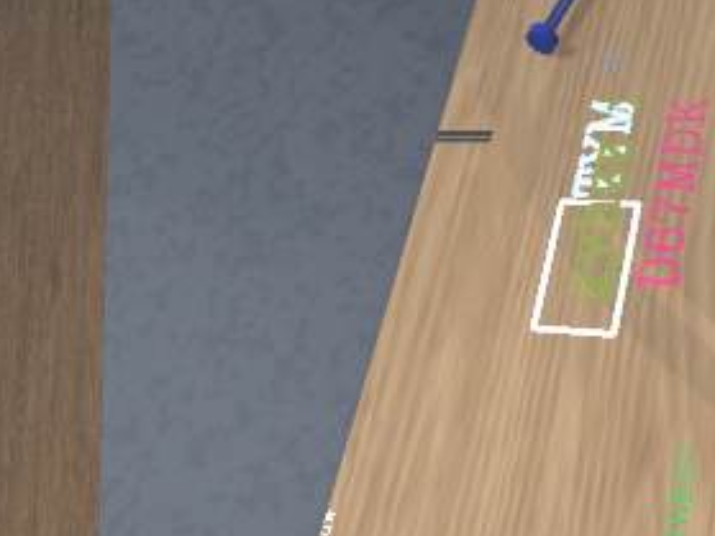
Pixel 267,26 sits 0.343 m from the camera.
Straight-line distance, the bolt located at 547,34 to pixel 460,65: 0.032 m.
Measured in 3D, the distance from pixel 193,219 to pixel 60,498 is 1.132 m.
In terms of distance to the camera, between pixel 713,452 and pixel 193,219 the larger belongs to pixel 193,219.
